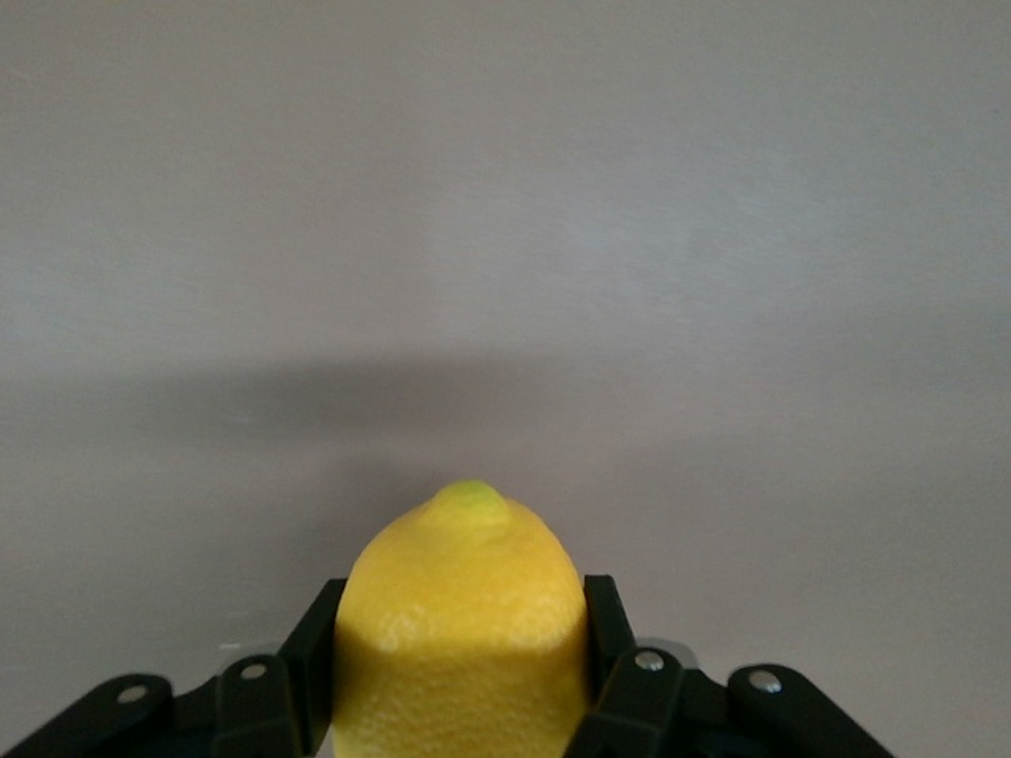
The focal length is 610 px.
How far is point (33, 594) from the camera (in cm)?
25.1
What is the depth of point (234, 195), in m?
0.232
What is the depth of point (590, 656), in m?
0.137
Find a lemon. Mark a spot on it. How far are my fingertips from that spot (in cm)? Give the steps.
Where the fingertips would meet: pixel (469, 604), depth ~ 16.4 cm
Lemon: pixel (462, 624), depth ~ 12.7 cm
Forward = object depth - fingertip depth = 12.7 - 16.4 = -3.7 cm
Right of the fingertips ~ 0.1 cm
Down from the fingertips ~ -0.9 cm
Straight-line distance = sqrt(forward**2 + right**2 + down**2) = sqrt((-3.7)**2 + 0.1**2 + (-0.9)**2) = 3.8 cm
